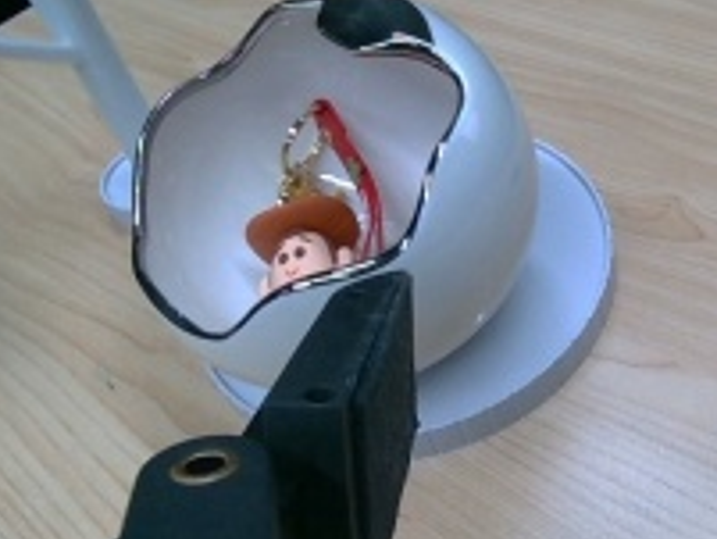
Looking through the camera, the point at <501, 215> is about 21.9 cm away.
Between the point at <565, 126> and the point at <12, 298>, the distance is 26.6 cm.
The distance separating the point at <148, 290> and the point at <608, 490> is roughly 15.5 cm.
The distance between the lens and the point at <565, 126> is 36.2 cm.
